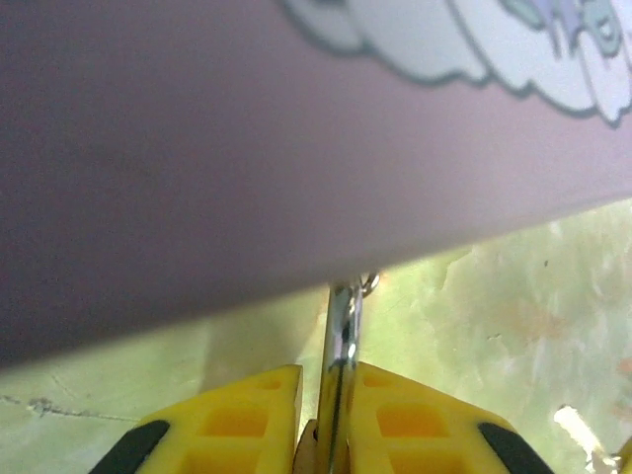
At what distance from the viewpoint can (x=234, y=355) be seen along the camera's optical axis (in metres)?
0.09

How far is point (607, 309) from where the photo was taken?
0.24 metres

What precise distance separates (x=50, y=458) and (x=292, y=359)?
0.05 m

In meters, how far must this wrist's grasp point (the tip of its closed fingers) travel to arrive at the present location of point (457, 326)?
0.07

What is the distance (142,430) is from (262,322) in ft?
0.13

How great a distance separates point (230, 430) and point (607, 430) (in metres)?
0.25

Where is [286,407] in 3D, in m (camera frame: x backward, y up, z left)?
(-0.069, -0.030, 0.005)

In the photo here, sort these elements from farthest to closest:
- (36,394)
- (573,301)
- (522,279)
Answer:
(573,301), (522,279), (36,394)

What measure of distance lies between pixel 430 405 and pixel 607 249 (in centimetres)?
25.6

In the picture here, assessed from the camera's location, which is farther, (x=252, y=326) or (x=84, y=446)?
(x=252, y=326)

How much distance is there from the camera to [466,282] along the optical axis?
153 millimetres

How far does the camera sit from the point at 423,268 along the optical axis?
13.8cm

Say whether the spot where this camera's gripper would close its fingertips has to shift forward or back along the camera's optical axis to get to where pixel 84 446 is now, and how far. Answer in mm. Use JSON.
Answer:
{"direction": "back", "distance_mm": 23}

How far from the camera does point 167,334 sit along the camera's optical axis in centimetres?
8.3

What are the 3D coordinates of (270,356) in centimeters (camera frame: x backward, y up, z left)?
(-9.7, -3.0, 1.2)

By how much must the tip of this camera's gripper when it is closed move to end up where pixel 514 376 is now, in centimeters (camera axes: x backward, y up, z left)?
(-7.2, -3.1, -8.6)

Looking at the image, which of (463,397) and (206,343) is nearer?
(206,343)

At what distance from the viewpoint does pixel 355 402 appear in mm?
71

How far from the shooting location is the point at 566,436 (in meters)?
0.19

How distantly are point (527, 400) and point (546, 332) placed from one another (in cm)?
3.7

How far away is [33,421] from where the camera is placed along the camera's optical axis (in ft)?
0.22

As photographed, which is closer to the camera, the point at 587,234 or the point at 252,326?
the point at 252,326

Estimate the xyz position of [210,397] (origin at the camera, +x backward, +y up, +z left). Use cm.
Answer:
(-7.3, -3.0, 2.0)

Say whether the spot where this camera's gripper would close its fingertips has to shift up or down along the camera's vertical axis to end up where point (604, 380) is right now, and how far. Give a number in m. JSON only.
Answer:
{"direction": "down", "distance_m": 0.056}

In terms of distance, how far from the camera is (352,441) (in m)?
0.06

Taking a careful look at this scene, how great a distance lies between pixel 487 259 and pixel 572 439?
11.3 centimetres

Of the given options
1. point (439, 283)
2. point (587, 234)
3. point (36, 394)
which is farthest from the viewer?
point (587, 234)
